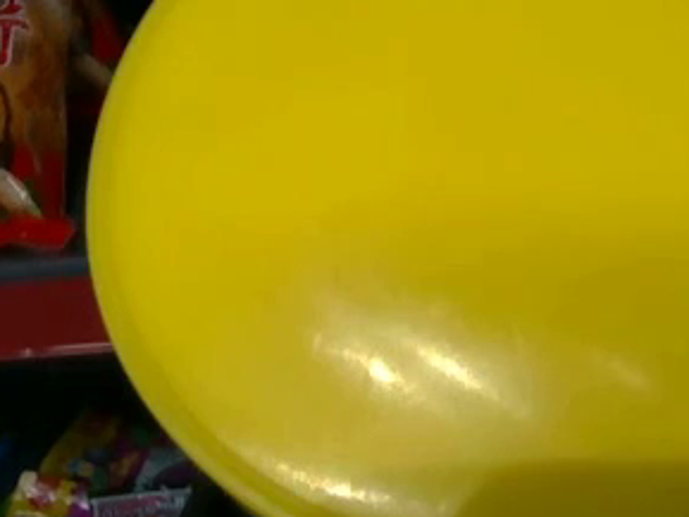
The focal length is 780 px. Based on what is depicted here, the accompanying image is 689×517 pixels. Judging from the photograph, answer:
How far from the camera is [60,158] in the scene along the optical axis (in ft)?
1.49

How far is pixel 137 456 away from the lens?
805mm

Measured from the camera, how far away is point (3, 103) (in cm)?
43.6

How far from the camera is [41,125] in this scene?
45.1 centimetres

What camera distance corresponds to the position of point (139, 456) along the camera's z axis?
2.642ft

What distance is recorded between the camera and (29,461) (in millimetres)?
827

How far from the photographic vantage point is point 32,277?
0.40m

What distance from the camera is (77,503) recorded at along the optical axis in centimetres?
75.7
